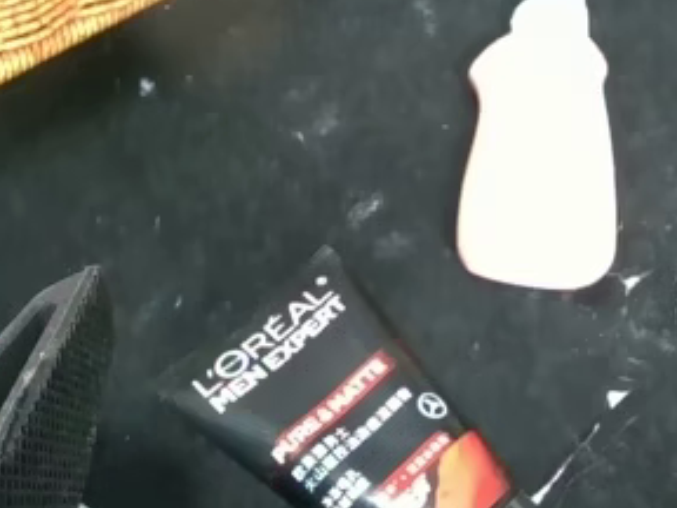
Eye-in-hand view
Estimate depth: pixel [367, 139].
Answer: 11.2 in or so.
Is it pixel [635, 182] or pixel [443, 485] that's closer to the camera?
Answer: Pretty sure it's pixel [443, 485].
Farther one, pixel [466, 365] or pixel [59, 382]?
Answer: The farther one is pixel [466, 365].
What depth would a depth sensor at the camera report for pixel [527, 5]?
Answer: Somewhere near 11.7 in.
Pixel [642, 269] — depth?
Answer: That's 11.4 in.
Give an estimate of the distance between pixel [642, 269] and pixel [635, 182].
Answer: Just about 1.4 in.
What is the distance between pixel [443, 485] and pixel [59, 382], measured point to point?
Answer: Around 5.5 in.
